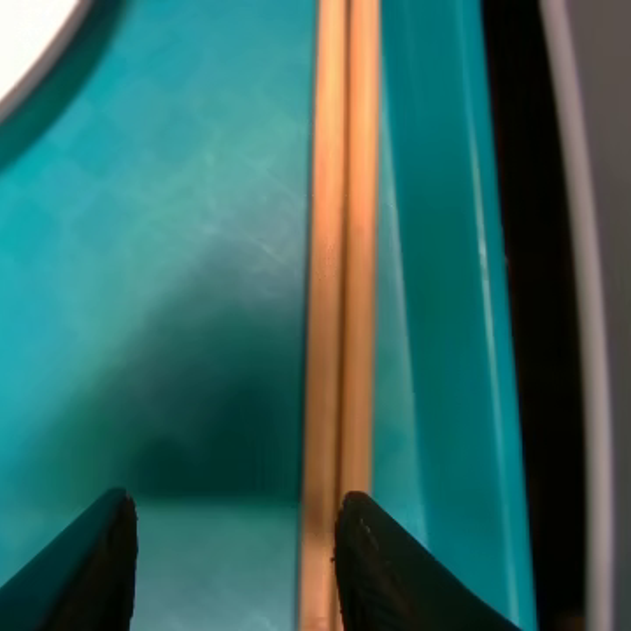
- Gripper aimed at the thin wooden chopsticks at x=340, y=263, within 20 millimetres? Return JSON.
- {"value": false}
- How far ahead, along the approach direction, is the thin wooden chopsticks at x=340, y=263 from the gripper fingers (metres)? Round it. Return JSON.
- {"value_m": 0.04}
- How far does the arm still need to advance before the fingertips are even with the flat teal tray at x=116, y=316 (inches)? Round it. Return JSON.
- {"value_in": 2}
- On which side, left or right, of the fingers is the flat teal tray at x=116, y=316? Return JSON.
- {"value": "left"}
